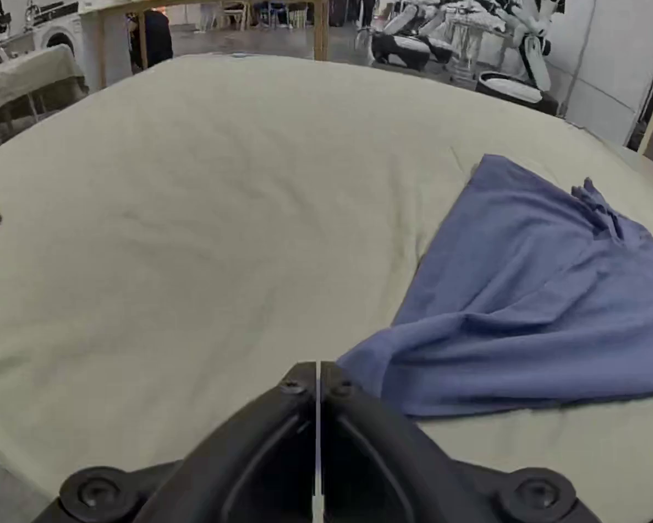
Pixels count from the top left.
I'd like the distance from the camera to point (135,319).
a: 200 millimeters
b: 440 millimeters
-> a
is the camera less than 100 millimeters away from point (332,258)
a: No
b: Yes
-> a
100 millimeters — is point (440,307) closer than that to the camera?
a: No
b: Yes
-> a
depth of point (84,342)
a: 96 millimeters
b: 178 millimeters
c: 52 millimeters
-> b
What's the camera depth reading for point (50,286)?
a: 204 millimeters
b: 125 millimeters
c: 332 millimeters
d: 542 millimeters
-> a
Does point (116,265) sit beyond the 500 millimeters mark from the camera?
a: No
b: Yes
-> a
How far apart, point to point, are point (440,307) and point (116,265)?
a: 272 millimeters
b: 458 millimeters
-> a
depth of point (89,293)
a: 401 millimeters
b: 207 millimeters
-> b
